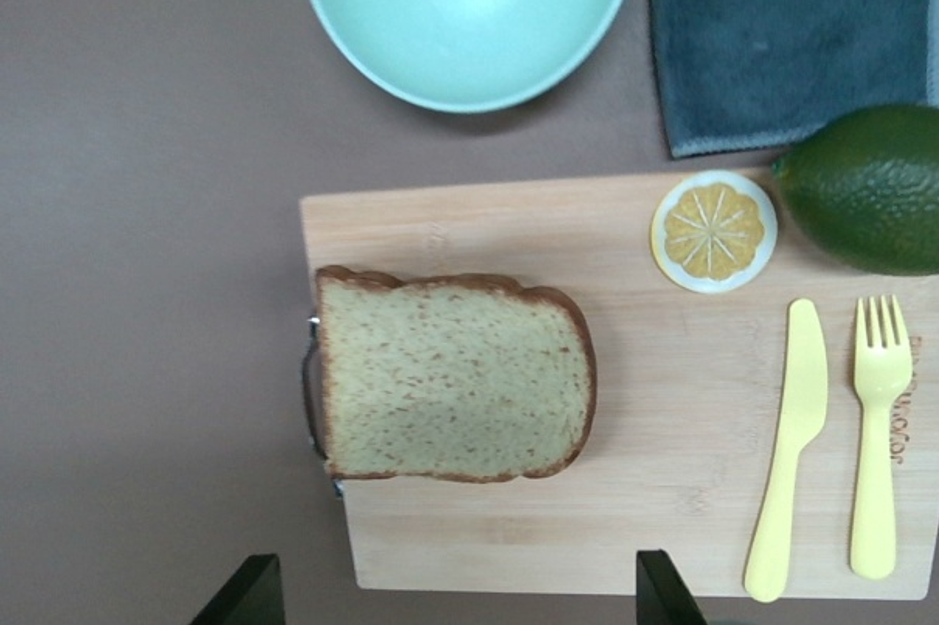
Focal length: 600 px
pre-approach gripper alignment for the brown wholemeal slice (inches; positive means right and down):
+0, -1
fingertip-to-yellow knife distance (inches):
9
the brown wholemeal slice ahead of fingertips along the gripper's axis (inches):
6
